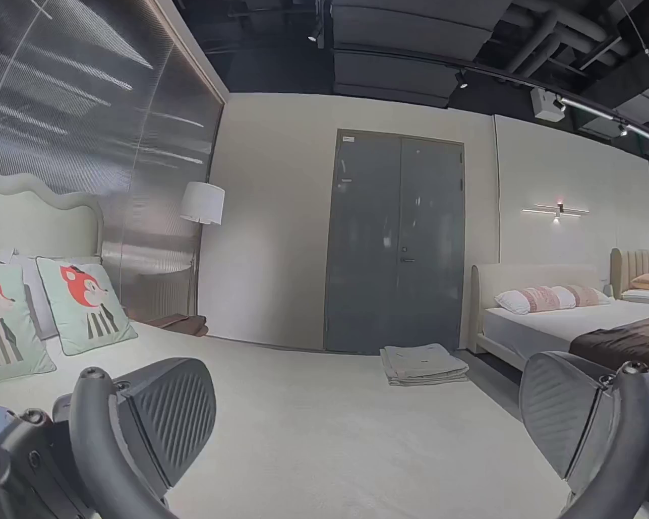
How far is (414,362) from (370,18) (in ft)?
7.706

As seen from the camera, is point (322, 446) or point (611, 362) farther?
point (611, 362)

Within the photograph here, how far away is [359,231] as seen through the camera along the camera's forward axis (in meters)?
2.876

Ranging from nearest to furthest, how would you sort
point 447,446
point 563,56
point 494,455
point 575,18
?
point 494,455 < point 447,446 < point 575,18 < point 563,56

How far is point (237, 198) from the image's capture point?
2943 mm

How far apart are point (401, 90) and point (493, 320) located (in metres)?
2.572

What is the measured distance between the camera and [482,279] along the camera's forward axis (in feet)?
8.486

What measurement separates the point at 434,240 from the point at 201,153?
2.625 meters

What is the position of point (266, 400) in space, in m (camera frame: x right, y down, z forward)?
(-0.190, 0.432, 0.819)

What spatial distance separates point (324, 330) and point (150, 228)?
187.0 centimetres

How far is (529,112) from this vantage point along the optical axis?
107.88 inches

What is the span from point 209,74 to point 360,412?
311.0cm

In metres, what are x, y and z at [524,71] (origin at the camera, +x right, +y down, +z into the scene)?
(2.452, -2.339, 2.435)

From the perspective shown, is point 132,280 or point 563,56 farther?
point 563,56

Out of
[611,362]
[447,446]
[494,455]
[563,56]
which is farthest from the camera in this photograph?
[563,56]

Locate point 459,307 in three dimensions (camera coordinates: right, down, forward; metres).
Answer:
(1.406, 0.545, 2.803)

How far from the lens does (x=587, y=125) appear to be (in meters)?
2.500

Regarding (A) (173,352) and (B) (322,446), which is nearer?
(B) (322,446)

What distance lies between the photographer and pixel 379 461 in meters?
0.537

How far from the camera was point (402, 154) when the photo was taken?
9.342 feet

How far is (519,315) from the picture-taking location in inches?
82.24

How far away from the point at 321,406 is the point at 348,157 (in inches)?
101.77

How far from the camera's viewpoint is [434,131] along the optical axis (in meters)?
2.821
